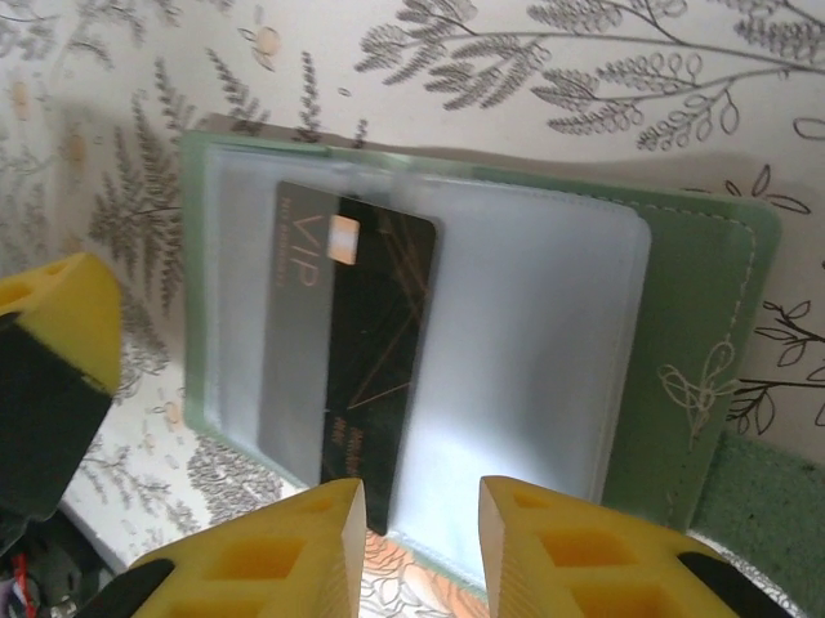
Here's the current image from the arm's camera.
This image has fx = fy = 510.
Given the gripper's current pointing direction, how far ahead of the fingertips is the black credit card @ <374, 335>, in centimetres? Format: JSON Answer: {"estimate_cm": 4.2}
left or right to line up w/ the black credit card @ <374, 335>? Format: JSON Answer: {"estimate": "left"}
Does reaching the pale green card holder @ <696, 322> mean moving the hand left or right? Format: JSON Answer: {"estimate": "right"}
